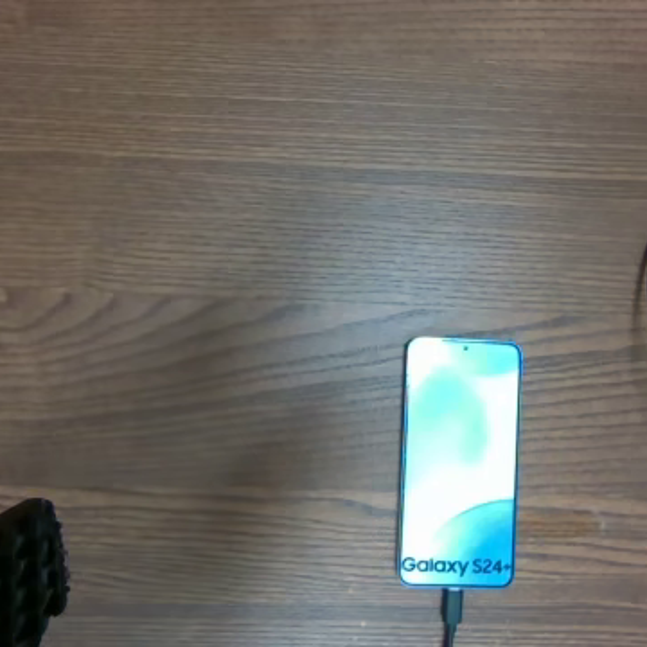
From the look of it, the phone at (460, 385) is 37.4 cm from the camera.
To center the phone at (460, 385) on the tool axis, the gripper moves 7.4 cm to the right and 12.7 cm down.
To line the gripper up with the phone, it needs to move 7.4 cm to the right.
